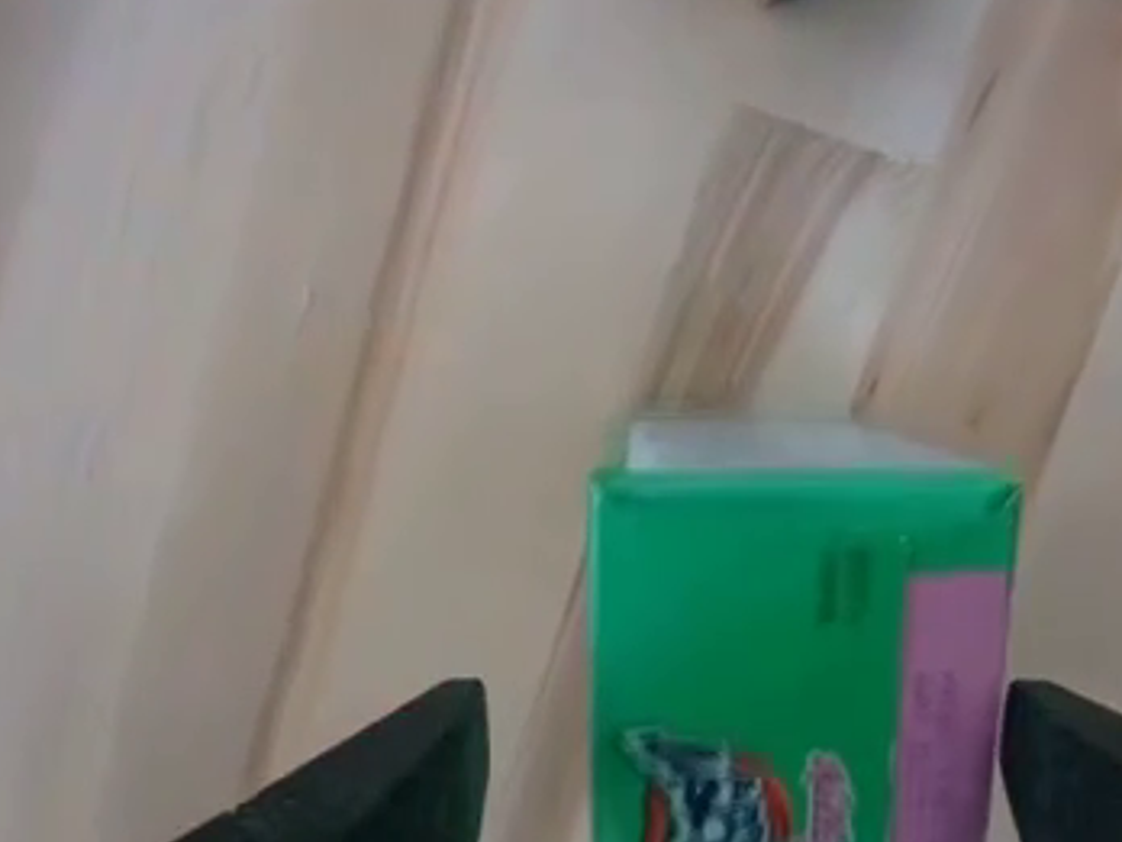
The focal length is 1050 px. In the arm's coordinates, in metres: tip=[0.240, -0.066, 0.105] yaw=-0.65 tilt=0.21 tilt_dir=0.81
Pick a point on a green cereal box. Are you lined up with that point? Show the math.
Green cereal box: pixel (807, 756)
Where the gripper would land: (750, 724)
Offset right in the picture ≈ 0.005 m
Offset up in the picture ≈ -0.002 m
Picture right, in the arm's axes = (cos(yaw), sin(yaw)) = (cos(-0.65), sin(-0.65)) = (0.796, -0.605)
Picture up, in the arm's axes = (-sin(yaw), cos(yaw)) = (0.605, 0.796)
Move = offset right × picture right + offset up × picture up = 0.005 × (0.796, -0.605) + (-0.002) × (0.605, 0.796) = (0.003, -0.005) m
Goal = tip + move = (0.240, -0.066) + (0.003, -0.005) = (0.243, -0.071) m
Distance to move = √(0.003² + (-0.005)²) = 0.006 m
Lined up (within 0.02 m)? 0.006 < 0.02, so yes
